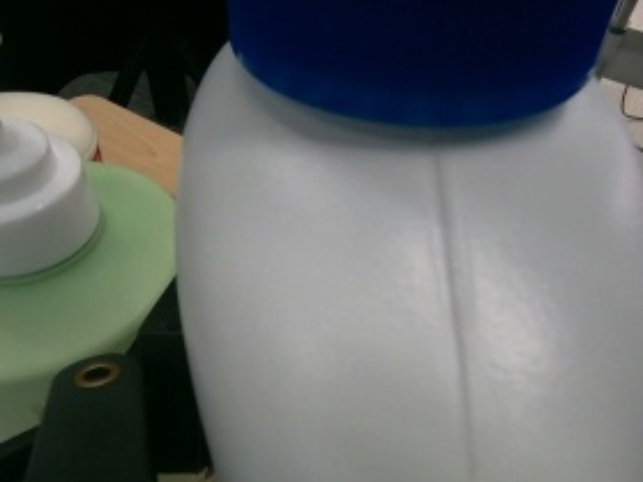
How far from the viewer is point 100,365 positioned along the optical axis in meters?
0.078

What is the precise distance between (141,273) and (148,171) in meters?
0.327

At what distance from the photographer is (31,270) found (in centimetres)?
12.1

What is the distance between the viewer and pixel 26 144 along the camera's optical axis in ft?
0.378

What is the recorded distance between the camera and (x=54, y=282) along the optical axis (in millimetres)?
125

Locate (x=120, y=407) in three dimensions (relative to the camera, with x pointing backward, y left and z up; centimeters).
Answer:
(-7.0, 2.8, -2.3)

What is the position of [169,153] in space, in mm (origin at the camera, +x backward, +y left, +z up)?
(-450, 136, 78)

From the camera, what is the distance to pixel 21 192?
11.3 centimetres

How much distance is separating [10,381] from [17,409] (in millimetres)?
12

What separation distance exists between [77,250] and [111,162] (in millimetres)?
343

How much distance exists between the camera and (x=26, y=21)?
1332 mm

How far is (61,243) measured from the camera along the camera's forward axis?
12.2 cm

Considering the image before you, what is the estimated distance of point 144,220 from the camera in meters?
0.143

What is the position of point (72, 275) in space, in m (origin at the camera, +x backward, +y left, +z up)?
(-0.126, 0.063, -0.009)

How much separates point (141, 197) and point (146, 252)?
23mm

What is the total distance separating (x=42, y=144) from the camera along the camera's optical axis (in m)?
0.117
